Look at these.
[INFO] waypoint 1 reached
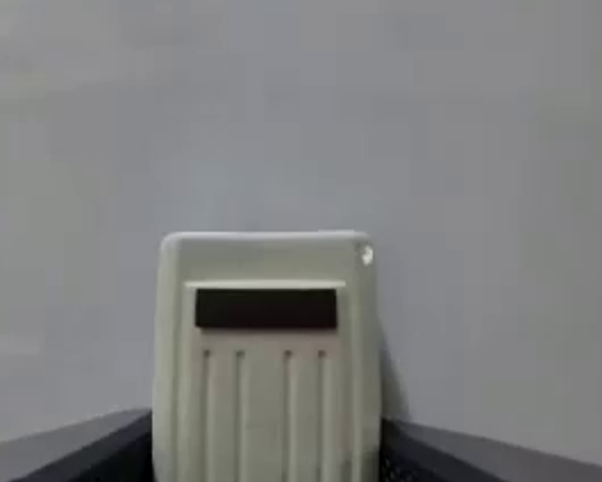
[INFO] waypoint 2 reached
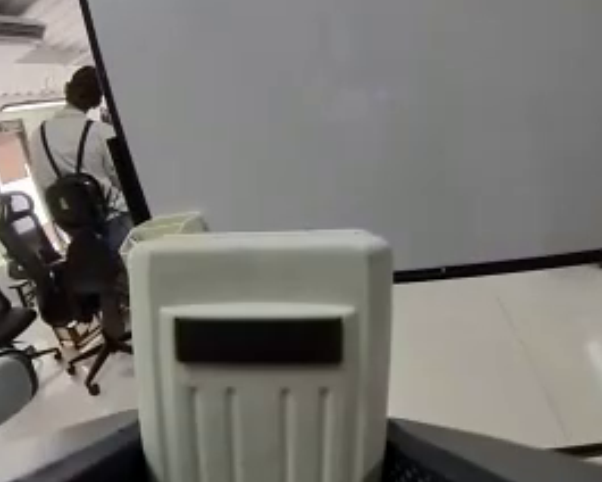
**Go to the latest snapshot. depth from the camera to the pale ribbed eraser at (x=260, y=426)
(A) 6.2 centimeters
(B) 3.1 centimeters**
A

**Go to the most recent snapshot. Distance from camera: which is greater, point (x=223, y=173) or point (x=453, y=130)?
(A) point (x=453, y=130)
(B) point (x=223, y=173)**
B

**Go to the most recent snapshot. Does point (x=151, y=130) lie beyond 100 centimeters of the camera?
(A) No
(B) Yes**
A

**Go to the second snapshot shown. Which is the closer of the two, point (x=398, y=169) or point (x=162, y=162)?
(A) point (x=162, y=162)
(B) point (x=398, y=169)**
B

